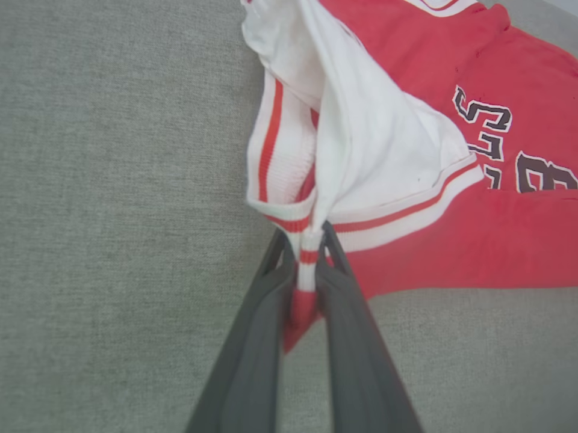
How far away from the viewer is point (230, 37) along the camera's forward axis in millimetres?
190

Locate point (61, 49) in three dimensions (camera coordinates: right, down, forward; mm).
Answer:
(-125, -92, 166)

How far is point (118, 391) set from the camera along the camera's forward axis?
143 mm

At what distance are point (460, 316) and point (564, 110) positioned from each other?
9.26 inches

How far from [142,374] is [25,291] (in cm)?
6.4

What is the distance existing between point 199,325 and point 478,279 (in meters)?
0.179

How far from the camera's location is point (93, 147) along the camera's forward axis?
0.158 m

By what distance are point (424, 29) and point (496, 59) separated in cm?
8.5

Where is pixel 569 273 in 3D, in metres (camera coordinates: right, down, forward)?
(0.223, 0.047, 0.210)

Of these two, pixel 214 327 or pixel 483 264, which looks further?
pixel 483 264

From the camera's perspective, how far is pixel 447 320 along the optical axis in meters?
0.187

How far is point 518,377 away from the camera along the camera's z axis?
0.196m

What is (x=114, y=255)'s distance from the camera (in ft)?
0.494

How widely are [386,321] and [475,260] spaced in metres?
0.077

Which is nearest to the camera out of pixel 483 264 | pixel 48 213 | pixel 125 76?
pixel 48 213

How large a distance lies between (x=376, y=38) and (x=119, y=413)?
0.271 metres

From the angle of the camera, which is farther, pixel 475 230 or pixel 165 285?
pixel 475 230

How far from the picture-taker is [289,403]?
0.158m

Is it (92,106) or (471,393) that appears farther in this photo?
(471,393)

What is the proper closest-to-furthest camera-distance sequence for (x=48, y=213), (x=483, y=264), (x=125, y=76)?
(x=48, y=213) → (x=125, y=76) → (x=483, y=264)

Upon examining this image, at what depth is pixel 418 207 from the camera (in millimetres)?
144

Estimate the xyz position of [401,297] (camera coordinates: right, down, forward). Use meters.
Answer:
(0.070, 0.051, 0.182)

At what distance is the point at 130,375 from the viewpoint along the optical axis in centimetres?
14.5
